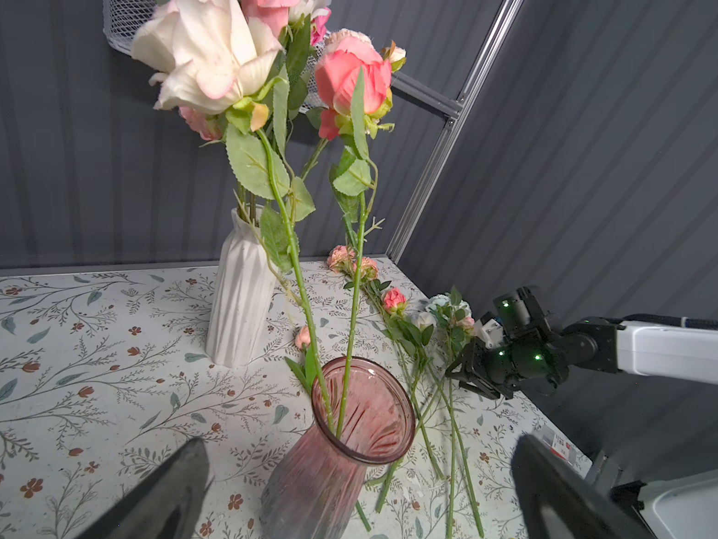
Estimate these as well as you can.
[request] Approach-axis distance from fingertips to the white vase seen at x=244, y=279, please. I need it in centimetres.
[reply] about 31.1 centimetres
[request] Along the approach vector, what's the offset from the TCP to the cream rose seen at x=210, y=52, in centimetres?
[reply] about 13.8 centimetres
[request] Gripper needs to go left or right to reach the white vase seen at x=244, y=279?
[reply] left
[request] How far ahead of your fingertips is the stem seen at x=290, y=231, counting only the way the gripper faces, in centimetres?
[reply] about 15.4 centimetres
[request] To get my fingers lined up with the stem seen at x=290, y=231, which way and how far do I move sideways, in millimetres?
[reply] 48 millimetres left
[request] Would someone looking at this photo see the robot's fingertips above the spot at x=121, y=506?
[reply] yes
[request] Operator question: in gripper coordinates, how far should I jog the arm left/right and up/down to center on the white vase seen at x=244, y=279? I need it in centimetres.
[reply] 15.1 centimetres left; 10.2 centimetres down
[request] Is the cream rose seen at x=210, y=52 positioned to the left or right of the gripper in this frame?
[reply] left
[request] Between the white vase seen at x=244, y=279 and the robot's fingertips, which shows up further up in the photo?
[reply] the white vase seen at x=244, y=279
